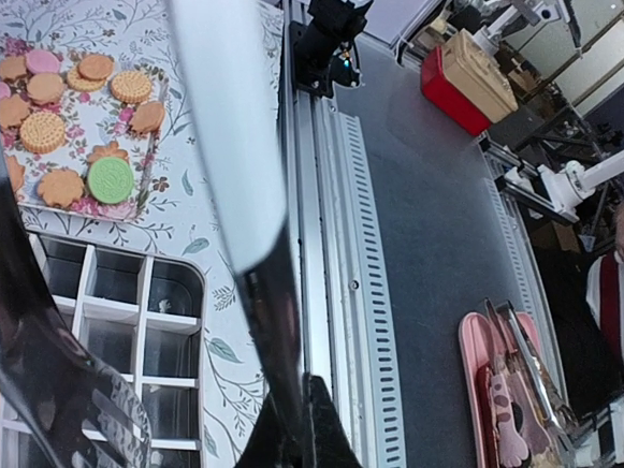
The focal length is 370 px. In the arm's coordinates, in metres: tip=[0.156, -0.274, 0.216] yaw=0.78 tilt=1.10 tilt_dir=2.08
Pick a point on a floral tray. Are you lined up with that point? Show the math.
Floral tray: pixel (96, 116)
Spot straight below the gripper: (172, 403)
Offset right in the picture ≈ -0.131 m
Offset up in the picture ≈ 0.257 m
Picture right, in the arm's axes = (cos(yaw), sin(yaw)) = (cos(0.78), sin(0.78)) = (0.711, 0.703)
Picture up, in the arm's axes = (-sin(yaw), cos(yaw)) = (-0.703, 0.711)
Move = offset right × picture right + offset up × picture up = -0.131 × (0.711, 0.703) + 0.257 × (-0.703, 0.711) = (-0.274, 0.091) m
Goal = tip + move = (0.156, -0.274) + (-0.274, 0.091) = (-0.118, -0.183) m
Distance to move = √((-0.274)² + 0.091²) = 0.289 m
Lined up (within 0.02 m)? 0.289 ≥ 0.02, so no
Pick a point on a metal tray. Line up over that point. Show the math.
Metal tray: pixel (131, 306)
Spot straight below the gripper: (172, 403)
Offset right in the picture ≈ -0.044 m
Offset up in the picture ≈ 0.061 m
Picture right, in the arm's axes = (cos(yaw), sin(yaw)) = (cos(0.78), sin(0.78)) = (0.711, 0.703)
Picture up, in the arm's axes = (-sin(yaw), cos(yaw)) = (-0.703, 0.711)
Move = offset right × picture right + offset up × picture up = -0.044 × (0.711, 0.703) + 0.061 × (-0.703, 0.711) = (-0.074, 0.012) m
Goal = tip + move = (0.156, -0.274) + (-0.074, 0.012) = (0.082, -0.262) m
Distance to move = √((-0.074)² + 0.012²) = 0.075 m
Lined up before the move (within 0.02 m)? 0.075 ≥ 0.02, so no
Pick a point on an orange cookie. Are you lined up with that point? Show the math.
Orange cookie: pixel (61, 188)
Spot straight below the gripper: (172, 403)
Offset right in the picture ≈ -0.130 m
Offset up in the picture ≈ 0.155 m
Picture right, in the arm's axes = (cos(yaw), sin(yaw)) = (cos(0.78), sin(0.78)) = (0.711, 0.703)
Picture up, in the arm's axes = (-sin(yaw), cos(yaw)) = (-0.703, 0.711)
Move = offset right × picture right + offset up × picture up = -0.130 × (0.711, 0.703) + 0.155 × (-0.703, 0.711) = (-0.201, 0.019) m
Goal = tip + move = (0.156, -0.274) + (-0.201, 0.019) = (-0.045, -0.255) m
Distance to move = √((-0.201)² + 0.019²) = 0.202 m
Lined up (within 0.02 m)? 0.202 ≥ 0.02, so no
